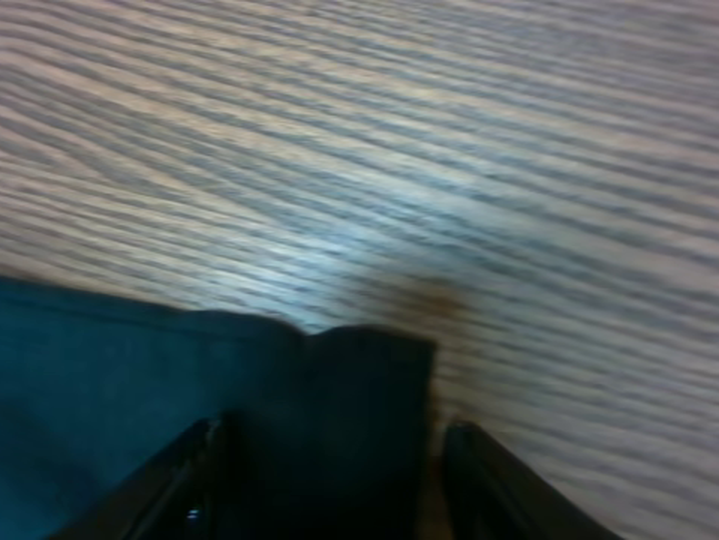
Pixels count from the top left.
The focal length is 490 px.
The gripper's remaining advance to be level with the black cloth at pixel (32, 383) is 16mm.
For the fingers to line up with the black cloth, the hand should shift 68mm left.
In the wrist camera image, the vertical offset of the black cloth from the gripper's pointing line is 2mm up.
